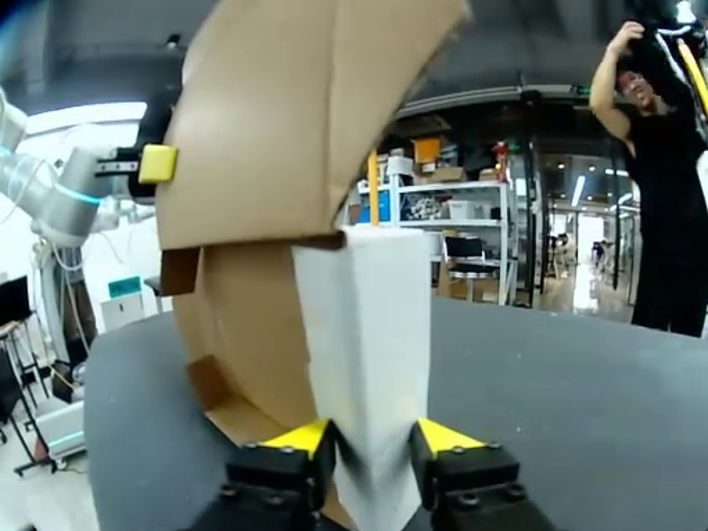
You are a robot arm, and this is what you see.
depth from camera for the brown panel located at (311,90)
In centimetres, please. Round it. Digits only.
8
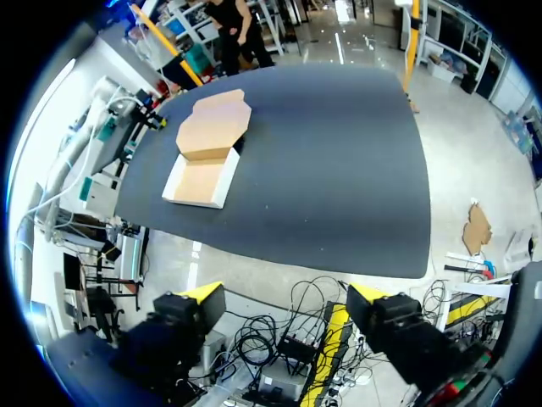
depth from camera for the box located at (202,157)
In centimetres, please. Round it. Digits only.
43
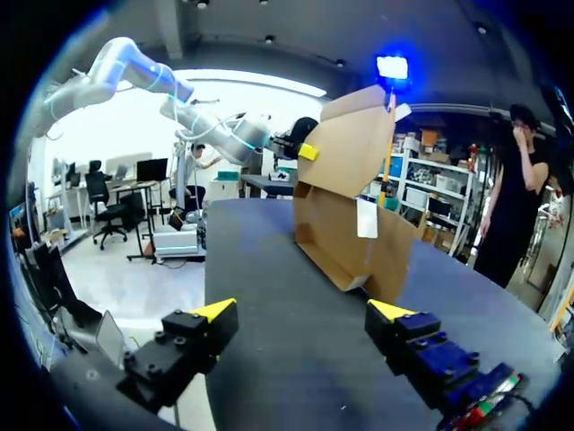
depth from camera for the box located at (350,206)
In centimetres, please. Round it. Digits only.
30
